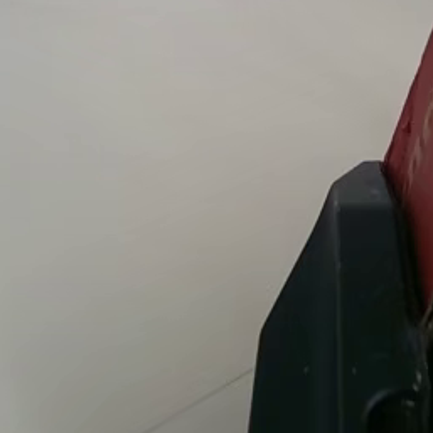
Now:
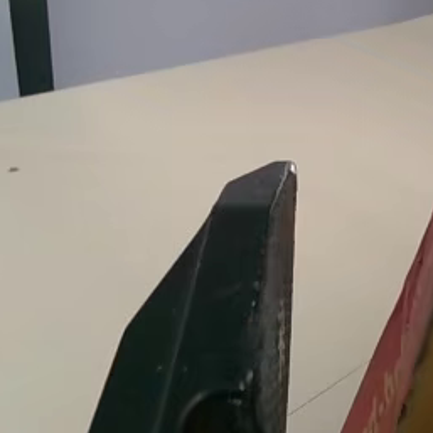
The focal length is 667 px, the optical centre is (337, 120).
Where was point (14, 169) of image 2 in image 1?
out of view
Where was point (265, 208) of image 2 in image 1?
on the gripper
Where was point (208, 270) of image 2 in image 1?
on the gripper
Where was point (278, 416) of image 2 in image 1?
on the gripper
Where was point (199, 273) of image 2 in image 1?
on the gripper
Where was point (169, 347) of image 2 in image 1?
on the gripper
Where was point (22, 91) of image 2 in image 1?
out of view
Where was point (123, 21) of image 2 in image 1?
out of view
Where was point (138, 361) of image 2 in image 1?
on the gripper
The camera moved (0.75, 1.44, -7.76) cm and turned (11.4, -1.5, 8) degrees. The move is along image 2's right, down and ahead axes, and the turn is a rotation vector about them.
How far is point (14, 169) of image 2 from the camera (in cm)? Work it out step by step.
Same point in image 1: out of view, so can't triangulate
Depth by eye: about 46.4 cm
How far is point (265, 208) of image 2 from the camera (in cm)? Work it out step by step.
Same point in image 1: it moves with the camera, so can't triangulate
Depth by eye: about 7.6 cm
